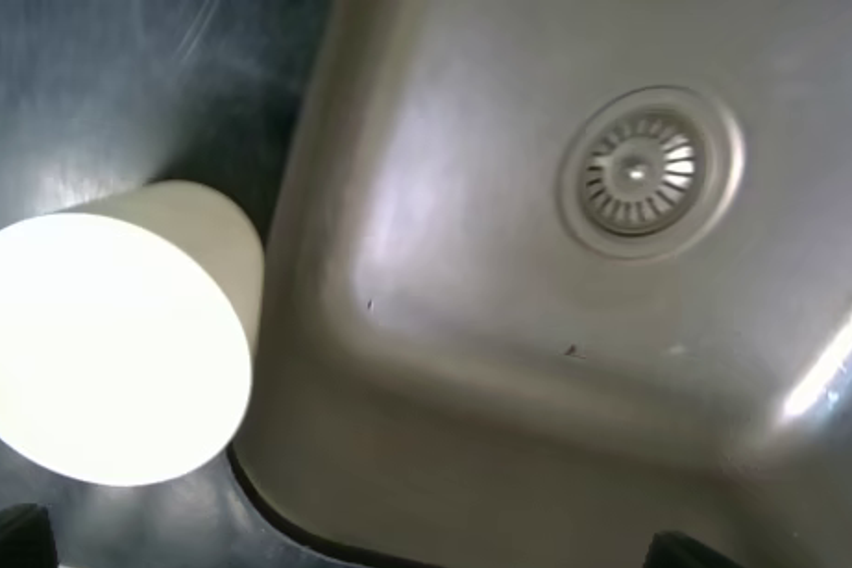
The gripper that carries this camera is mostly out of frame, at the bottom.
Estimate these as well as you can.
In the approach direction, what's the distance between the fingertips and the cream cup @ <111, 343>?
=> 5.1 cm
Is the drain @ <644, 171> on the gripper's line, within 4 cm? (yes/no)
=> no
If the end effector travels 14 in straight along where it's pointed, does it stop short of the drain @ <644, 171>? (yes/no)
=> no
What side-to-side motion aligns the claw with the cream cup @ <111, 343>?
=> left: 5.5 cm
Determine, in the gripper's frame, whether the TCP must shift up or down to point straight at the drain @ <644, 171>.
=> up
